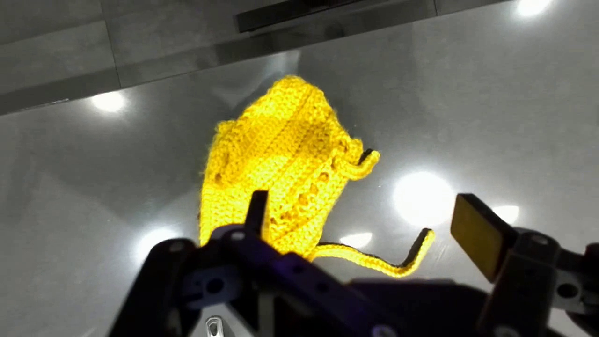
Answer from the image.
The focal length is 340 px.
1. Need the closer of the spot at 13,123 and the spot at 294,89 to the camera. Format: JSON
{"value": "spot at 294,89"}
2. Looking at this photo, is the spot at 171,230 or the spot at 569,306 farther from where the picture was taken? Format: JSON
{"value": "spot at 171,230"}
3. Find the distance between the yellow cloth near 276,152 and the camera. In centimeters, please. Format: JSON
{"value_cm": 35.5}
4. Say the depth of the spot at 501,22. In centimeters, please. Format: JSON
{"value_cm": 36.4}
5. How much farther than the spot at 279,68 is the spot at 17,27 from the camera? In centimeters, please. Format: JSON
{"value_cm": 93.6}
